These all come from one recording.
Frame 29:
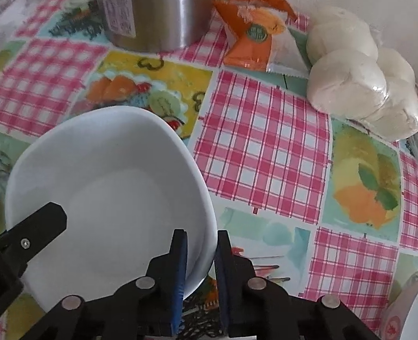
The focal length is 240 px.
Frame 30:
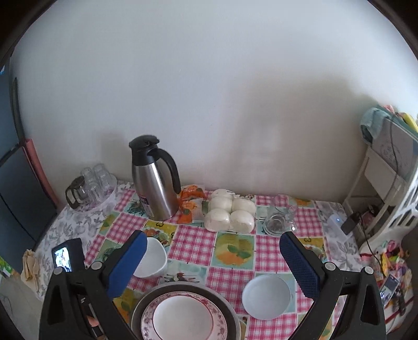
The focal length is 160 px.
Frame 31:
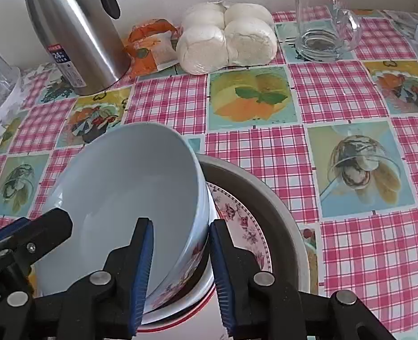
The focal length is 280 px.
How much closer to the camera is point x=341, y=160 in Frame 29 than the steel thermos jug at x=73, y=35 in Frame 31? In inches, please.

5.4

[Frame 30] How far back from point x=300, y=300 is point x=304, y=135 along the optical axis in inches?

6.9

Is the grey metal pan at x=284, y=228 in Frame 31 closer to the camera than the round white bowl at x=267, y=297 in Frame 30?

Yes.

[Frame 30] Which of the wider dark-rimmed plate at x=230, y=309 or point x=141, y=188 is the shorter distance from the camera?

wider dark-rimmed plate at x=230, y=309

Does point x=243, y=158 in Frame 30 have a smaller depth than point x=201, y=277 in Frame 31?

No.

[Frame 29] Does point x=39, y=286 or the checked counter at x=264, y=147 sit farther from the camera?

checked counter at x=264, y=147

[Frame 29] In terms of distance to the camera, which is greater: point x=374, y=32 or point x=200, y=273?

point x=374, y=32

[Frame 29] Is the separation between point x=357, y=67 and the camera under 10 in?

Yes.

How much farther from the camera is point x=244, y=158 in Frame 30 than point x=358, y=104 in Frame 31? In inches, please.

9.6

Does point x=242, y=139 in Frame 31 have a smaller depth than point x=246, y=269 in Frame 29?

No.

